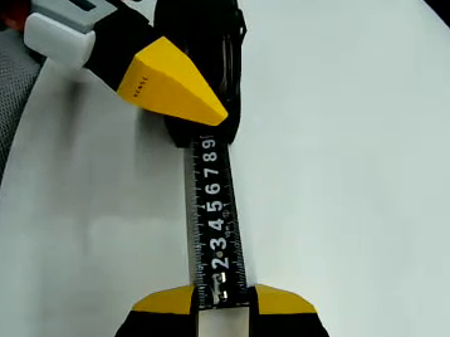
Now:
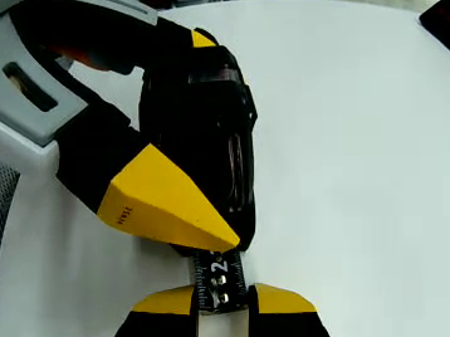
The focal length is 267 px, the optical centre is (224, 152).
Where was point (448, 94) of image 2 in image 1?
[432, 54]
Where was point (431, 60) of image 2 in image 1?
[421, 24]
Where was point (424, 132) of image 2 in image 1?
[404, 79]
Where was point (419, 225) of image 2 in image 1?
[393, 153]
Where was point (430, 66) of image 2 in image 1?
[419, 28]
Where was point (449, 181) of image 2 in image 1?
[424, 123]
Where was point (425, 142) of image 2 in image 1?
[404, 88]
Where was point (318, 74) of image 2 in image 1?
[309, 20]
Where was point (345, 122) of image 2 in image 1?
[330, 60]
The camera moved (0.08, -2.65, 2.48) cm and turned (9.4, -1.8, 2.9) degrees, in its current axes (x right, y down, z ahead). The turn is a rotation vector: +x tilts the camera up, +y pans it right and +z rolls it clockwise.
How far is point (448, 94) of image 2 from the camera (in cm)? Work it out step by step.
In image 1: (432, 54)
Lens distortion: too large to triangulate
Depth by eye ≈ 21.5 cm
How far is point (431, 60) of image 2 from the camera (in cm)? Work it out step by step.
In image 1: (421, 24)
Lens distortion: too large to triangulate
Depth by eye ≈ 25.9 cm
